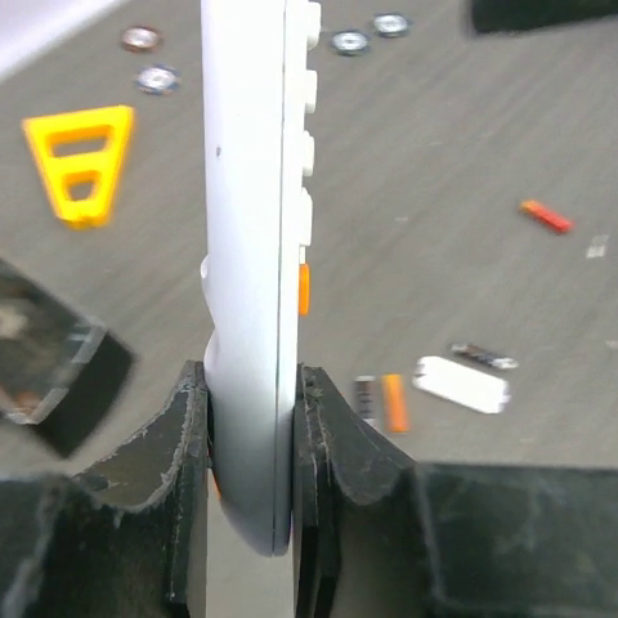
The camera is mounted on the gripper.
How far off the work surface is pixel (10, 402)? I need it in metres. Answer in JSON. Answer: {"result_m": 0.081}
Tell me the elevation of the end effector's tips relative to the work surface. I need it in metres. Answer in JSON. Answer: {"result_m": 0.255}
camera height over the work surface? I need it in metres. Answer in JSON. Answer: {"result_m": 0.397}
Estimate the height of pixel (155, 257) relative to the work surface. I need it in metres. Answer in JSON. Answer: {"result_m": 0.000}
